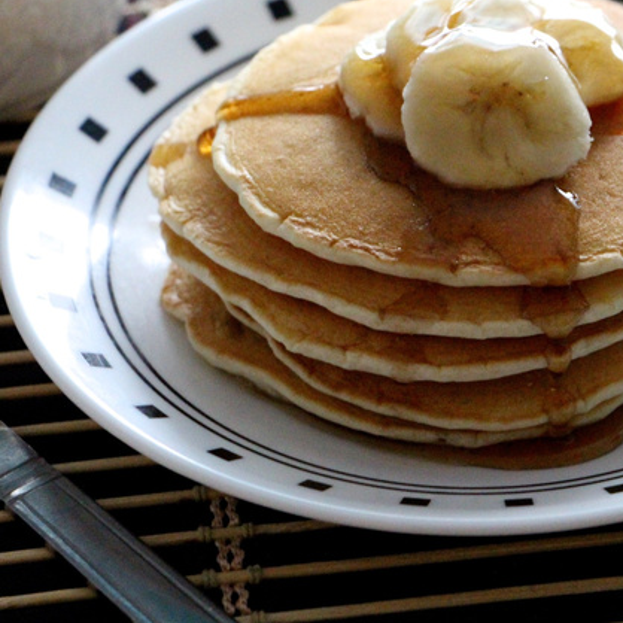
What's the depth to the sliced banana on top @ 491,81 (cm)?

35.4

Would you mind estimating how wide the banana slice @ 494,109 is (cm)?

3.7

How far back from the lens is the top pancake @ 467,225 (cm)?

35.6

